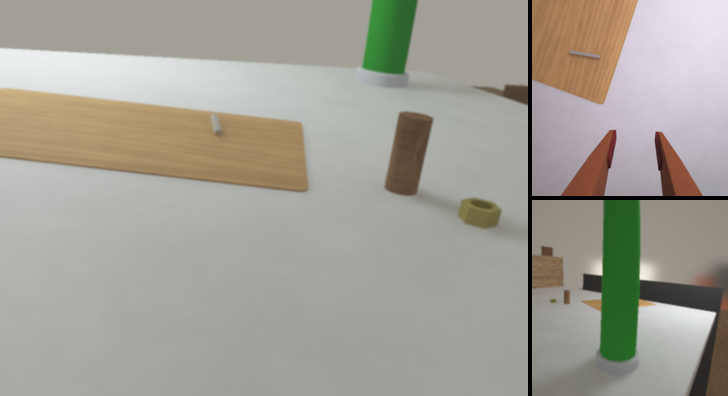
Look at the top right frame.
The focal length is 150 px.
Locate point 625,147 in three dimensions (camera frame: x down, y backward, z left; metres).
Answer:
(0.116, -0.351, 0.009)

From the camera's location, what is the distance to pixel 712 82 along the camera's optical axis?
308 mm

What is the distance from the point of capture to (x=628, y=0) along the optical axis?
293mm

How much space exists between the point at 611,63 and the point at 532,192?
390mm

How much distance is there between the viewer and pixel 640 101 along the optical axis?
1.079 ft

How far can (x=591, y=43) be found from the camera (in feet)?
1.031

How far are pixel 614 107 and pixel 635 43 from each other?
0.472 feet

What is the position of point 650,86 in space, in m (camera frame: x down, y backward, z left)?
(-0.026, -0.321, -0.045)

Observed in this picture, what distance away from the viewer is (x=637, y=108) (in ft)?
1.090

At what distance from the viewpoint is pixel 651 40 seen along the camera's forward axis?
0.998ft

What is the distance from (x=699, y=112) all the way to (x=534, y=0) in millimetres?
414

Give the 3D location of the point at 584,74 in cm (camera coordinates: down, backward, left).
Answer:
(-5.2, -32.7, 9.8)

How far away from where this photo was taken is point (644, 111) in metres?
0.332

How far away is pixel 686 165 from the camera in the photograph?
0.346 meters

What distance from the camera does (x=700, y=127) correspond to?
1.074 feet
